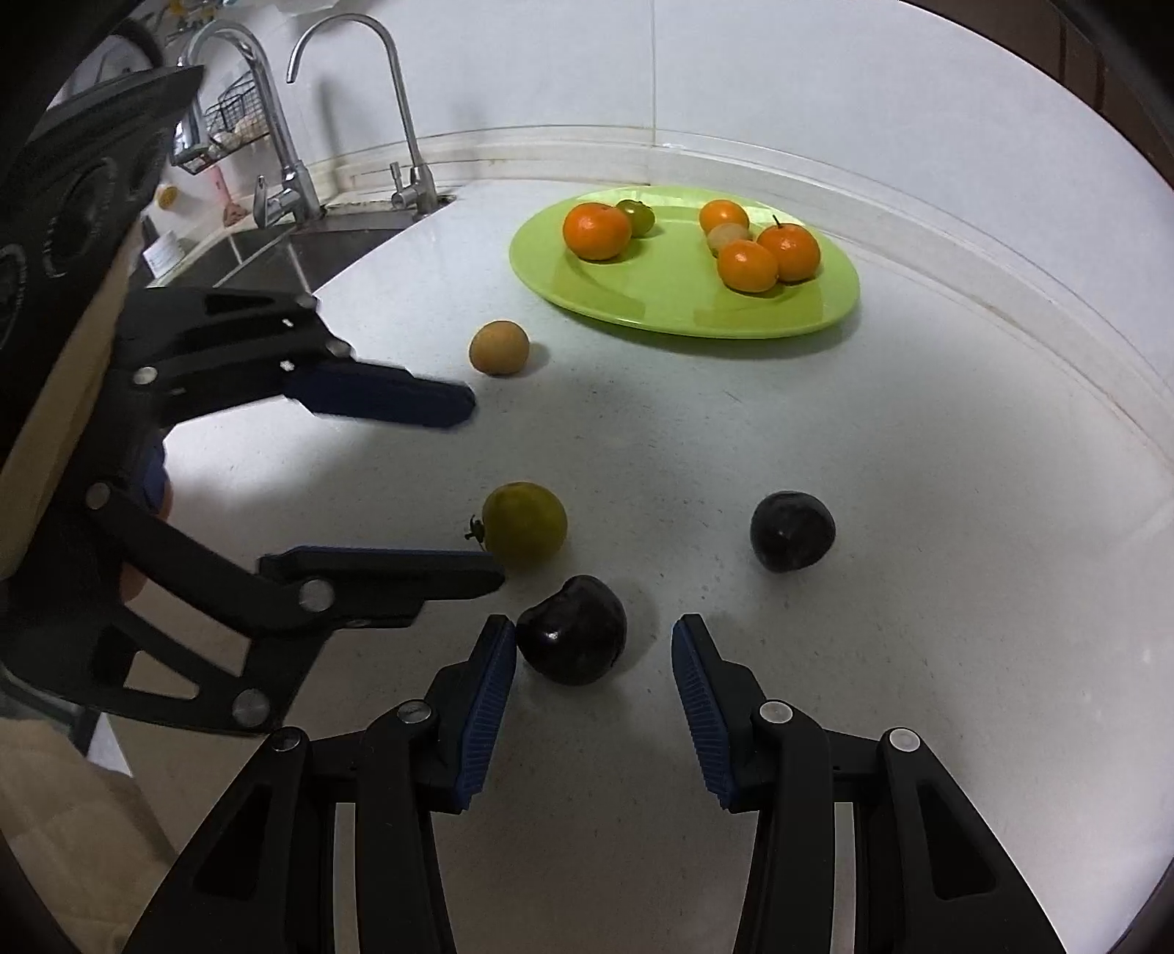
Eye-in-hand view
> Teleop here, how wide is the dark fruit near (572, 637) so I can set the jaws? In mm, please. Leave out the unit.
29
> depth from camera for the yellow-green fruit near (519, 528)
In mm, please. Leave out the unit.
134
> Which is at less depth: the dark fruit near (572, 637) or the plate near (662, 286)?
dark fruit
